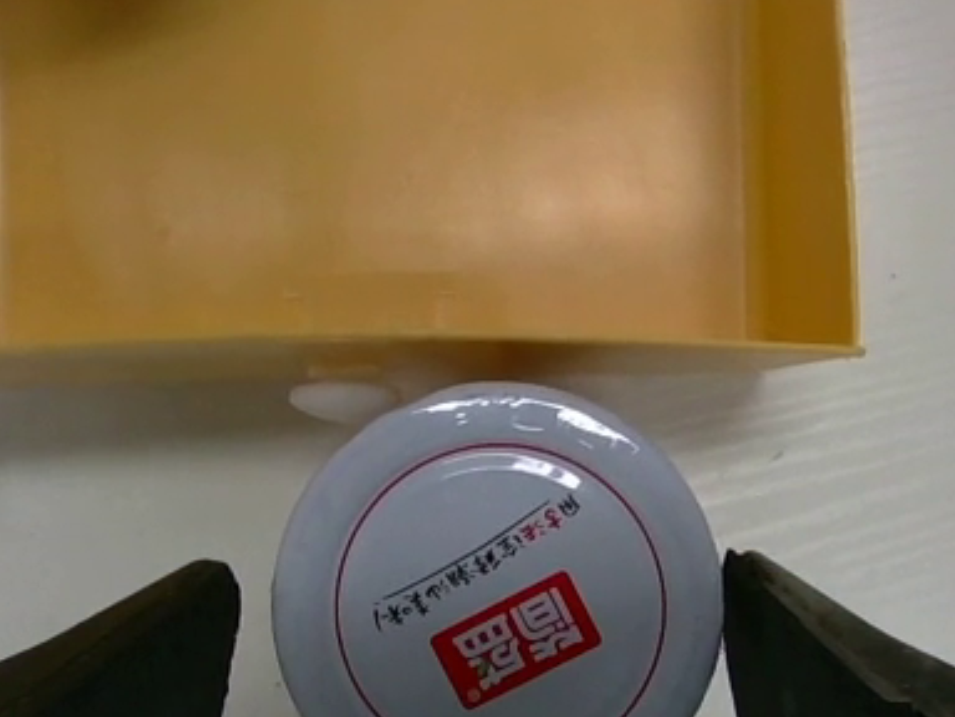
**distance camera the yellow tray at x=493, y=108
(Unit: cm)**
22.3 centimeters.

